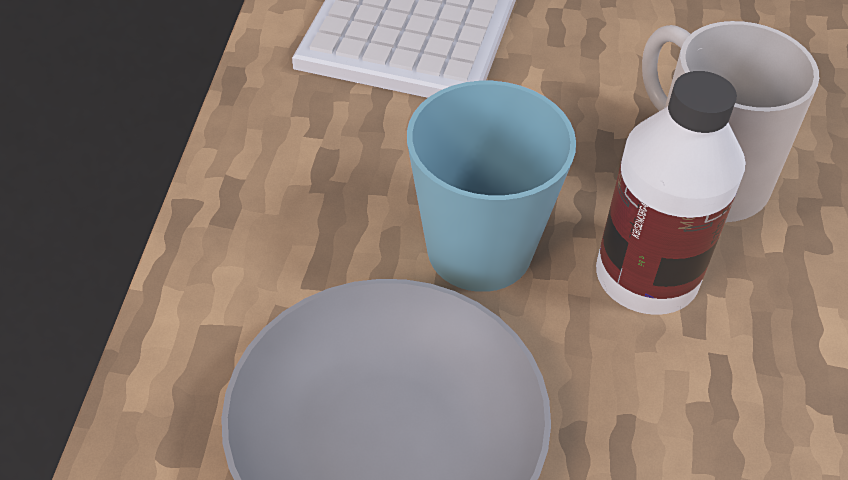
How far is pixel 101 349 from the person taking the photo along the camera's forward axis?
1.409 metres

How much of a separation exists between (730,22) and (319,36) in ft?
0.894

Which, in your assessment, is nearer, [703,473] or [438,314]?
[703,473]

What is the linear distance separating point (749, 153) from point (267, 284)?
0.934 feet

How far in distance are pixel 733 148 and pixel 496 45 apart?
247 mm

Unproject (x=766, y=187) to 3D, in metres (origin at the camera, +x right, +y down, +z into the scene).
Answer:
(0.205, -0.031, 0.604)

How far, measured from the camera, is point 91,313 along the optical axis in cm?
144.8

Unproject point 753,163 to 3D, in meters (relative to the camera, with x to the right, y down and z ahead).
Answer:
(0.189, -0.044, 0.579)

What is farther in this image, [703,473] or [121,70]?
[121,70]

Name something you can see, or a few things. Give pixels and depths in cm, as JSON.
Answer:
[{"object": "cup", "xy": [487, 160], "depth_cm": 58.9}]

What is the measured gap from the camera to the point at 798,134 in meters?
0.669

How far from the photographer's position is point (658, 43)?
0.625 metres

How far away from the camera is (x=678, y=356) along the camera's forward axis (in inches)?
21.83

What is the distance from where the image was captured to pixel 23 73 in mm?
1772

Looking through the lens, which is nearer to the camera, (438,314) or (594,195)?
(438,314)

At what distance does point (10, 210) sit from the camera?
156.9 centimetres

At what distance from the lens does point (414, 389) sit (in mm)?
532

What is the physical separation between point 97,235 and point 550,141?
44.89 inches
